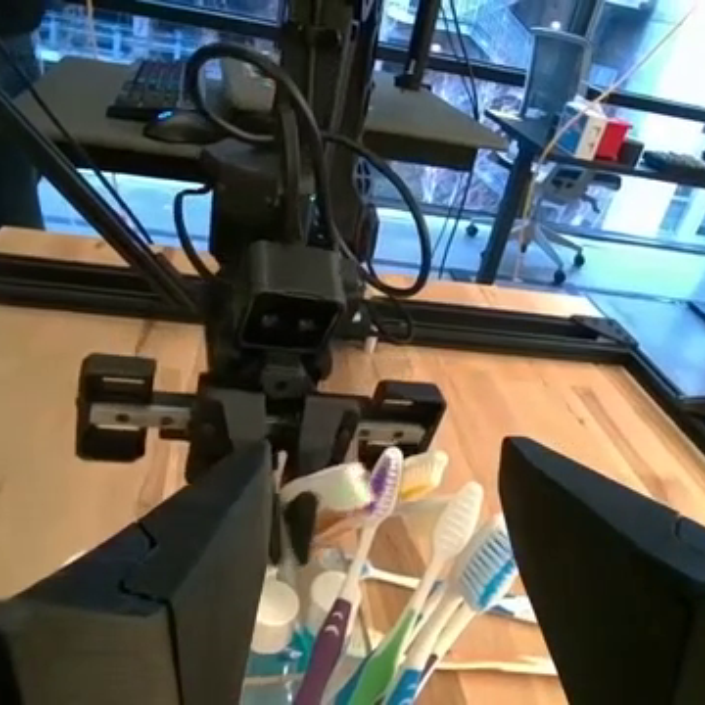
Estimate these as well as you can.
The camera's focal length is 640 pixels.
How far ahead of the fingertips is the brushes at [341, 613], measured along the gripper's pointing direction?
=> about 107 millimeters
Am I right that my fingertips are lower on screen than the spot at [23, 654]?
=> no
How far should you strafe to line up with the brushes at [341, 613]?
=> left: 9 millimeters
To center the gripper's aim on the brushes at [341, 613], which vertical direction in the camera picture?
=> down
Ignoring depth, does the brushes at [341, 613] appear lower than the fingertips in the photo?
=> yes
